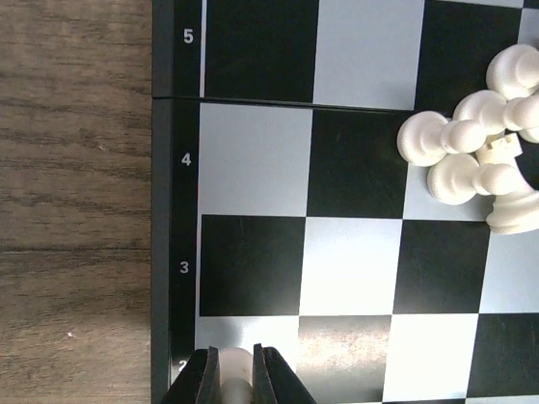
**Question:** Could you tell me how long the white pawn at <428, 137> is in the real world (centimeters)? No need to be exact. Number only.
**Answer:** 2

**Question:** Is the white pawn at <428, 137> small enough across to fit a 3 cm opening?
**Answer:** Yes.

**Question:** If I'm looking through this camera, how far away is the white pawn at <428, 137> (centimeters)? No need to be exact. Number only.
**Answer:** 11

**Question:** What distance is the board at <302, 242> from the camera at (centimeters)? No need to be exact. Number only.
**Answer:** 12

